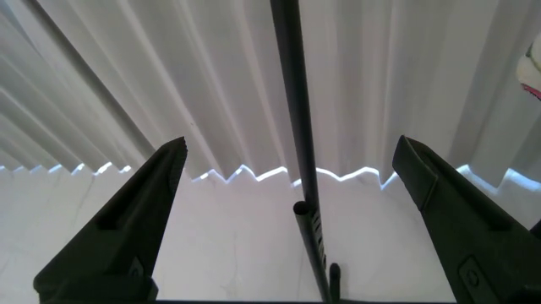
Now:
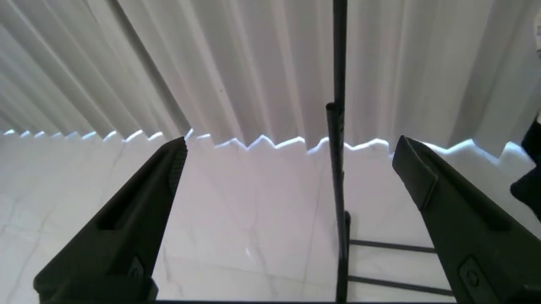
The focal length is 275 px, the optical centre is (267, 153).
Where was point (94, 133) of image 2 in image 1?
[59, 166]
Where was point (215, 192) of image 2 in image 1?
[190, 236]
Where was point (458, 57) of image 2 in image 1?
[452, 86]
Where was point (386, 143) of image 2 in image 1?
[376, 172]
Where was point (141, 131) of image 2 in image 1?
[111, 163]
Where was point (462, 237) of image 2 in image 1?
on the gripper
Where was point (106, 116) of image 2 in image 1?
[69, 149]
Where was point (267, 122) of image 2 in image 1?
[246, 151]
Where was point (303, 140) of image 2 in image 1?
[286, 171]
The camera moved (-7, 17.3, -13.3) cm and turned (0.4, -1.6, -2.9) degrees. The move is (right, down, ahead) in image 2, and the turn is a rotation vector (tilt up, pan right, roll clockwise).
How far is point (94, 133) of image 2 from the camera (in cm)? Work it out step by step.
In image 1: (59, 166)
Lens distortion: small
With the camera's turn undone = (59, 166) rotated by (-0.4, 1.6, 2.9) degrees = (70, 158)
Parallax in y = 158 − 133 = 25 px
Pixels from centre = 158 − 153 = 5 px
Depth = (focal length × move down − pixels from centre × move ahead) / parallax = (275 × 17.3 − 5 × (-13.3)) / 25 = (4757.5 − (-66.5)) / 25 = 4824 / 25 = 193.0 cm
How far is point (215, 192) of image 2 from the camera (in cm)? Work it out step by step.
In image 1: (190, 236)
Lens distortion: small
With the camera's turn undone = (190, 236) rotated by (-0.4, 1.6, 2.9) degrees = (194, 234)
Parallax in y = 234 − 192 = 42 px
Pixels from centre = 234 − 153 = 81 px
Depth = (focal length × move down − pixels from centre × move ahead) / parallax = (275 × 17.3 − 81 × (-13.3)) / 42 = (4757.5 − (-1077.3)) / 42 = 5834.8 / 42 = 138.9 cm
